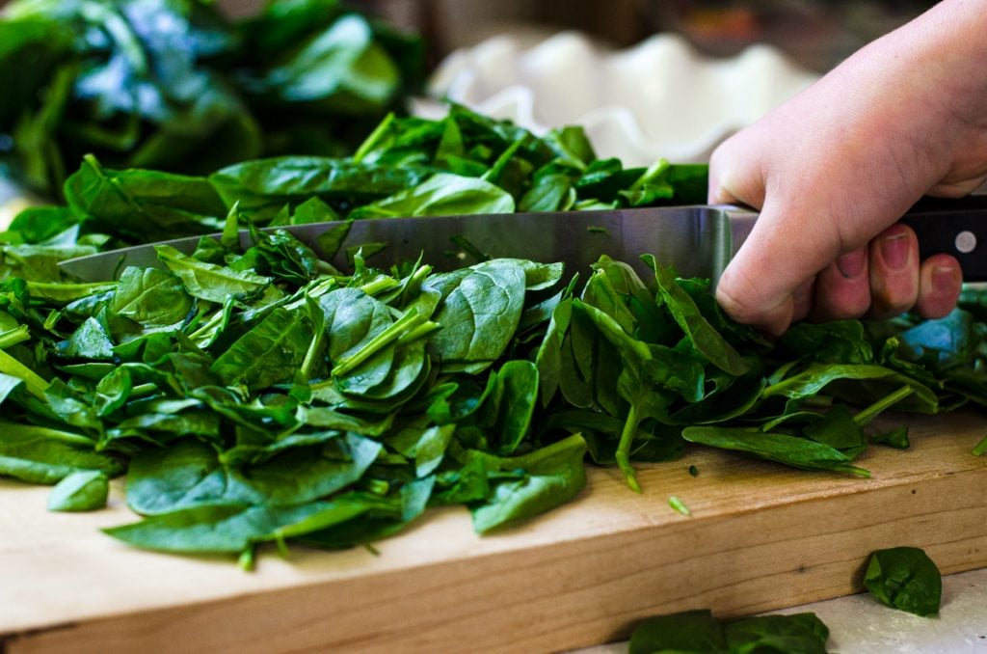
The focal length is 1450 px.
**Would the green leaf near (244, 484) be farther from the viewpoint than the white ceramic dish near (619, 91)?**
no

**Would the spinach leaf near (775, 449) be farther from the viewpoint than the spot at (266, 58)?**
no

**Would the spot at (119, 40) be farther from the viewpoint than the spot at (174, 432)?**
yes

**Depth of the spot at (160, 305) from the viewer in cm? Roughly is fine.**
Around 41 centimetres.

